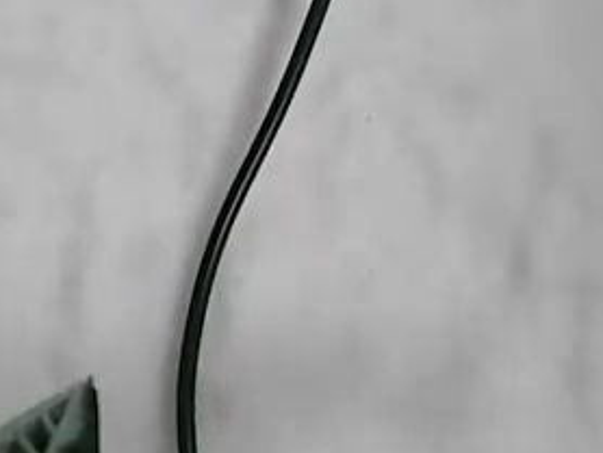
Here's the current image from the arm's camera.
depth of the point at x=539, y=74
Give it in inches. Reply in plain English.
The point at x=539, y=74 lies at roughly 7.3 in from the camera.
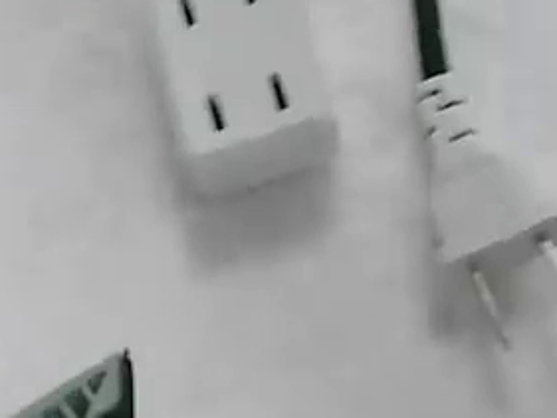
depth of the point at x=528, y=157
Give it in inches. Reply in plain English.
The point at x=528, y=157 lies at roughly 6.8 in from the camera.
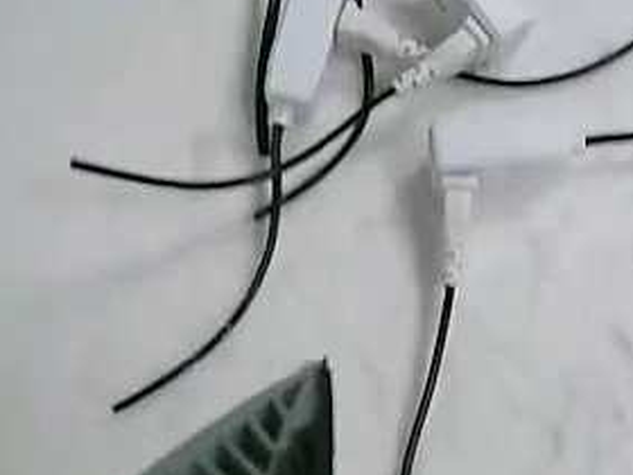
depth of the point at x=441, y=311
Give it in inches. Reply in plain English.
The point at x=441, y=311 lies at roughly 14.2 in from the camera.
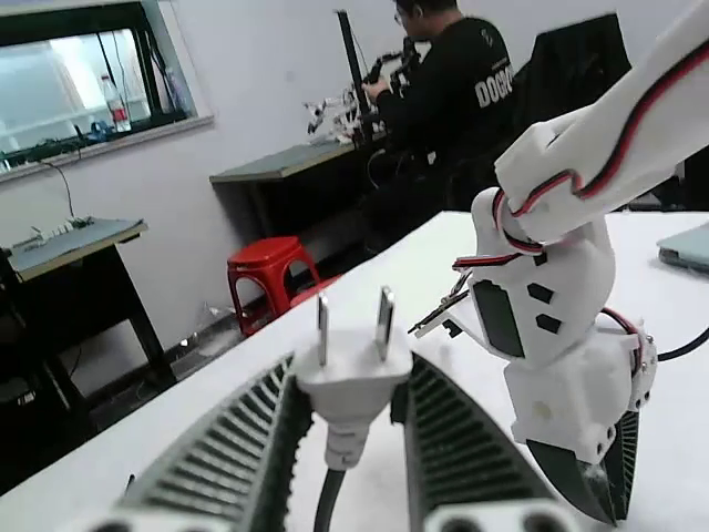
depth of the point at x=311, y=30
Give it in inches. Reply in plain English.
The point at x=311, y=30 lies at roughly 96.9 in from the camera.
